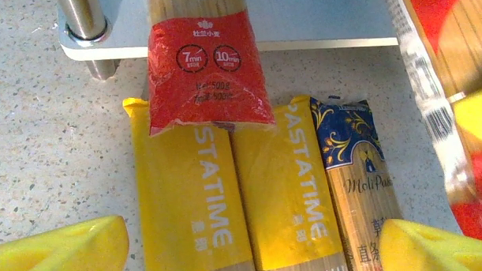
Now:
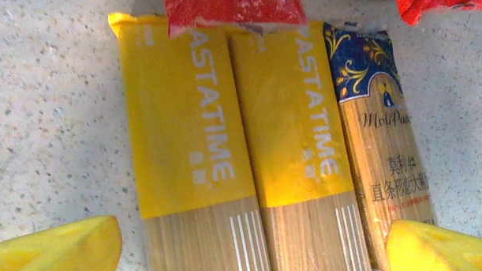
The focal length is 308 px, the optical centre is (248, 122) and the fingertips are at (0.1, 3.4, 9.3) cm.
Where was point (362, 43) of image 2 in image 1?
[344, 115]
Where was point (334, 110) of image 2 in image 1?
[321, 176]
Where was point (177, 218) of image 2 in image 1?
out of view
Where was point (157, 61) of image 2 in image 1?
[164, 138]
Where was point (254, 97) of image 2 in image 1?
[249, 168]
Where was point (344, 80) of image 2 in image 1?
[329, 149]
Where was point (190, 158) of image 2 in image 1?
[192, 227]
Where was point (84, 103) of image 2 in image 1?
[98, 176]
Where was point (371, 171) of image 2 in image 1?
[357, 233]
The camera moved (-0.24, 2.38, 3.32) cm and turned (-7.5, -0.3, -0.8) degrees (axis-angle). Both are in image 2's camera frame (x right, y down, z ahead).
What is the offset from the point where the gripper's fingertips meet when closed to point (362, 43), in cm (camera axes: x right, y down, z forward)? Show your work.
Match in image 1: (344, 115)
Lens distortion: small
Without the rotation = (344, 115) rotated by (7.5, 0.3, 0.8) degrees = (347, 76)
Shift in y = 76 − 43 = 33 px
Pixels from centre = 76 − 122 = -46 px
Depth = (focal length × move down − pixels from centre × move ahead) / shift = (308 × 2.38 − (-46) × 3.32) / 33 = (733.04 − (-152.72)) / 33 = 885.76 / 33 = 26.8 cm
Right of the camera = (x − centre x) × depth / focal length = (362 − 248) × 26.8 / 308 = 9.9 cm
Down from the camera = (y − centre y) × depth / focal length = (43 − 122) × 26.8 / 308 = -6.9 cm
Offset = (right, down, depth) − fingertips = (9.9, -6.9, 26.8) − (0.1, 3.4, 9.3) = (9.8, -10.3, 17.5) cm
Between the fingers? no
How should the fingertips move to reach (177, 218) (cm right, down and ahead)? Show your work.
Match in image 1: out of view, so can't triangulate
Depth ≈ 20.5 cm
Right of the camera = (x − centre x) × depth / focal length = (177 − 248) × 20.5 / 308 = -4.7 cm
Down from the camera = (y − centre y) × depth / focal length = (218 − 122) × 20.5 / 308 = 6.4 cm
Offset = (right, down, depth) − fingertips = (-4.7, 6.4, 20.5) − (0.1, 3.4, 9.3) = (-4.8, 3.0, 11.2) cm
Between the fingers? no
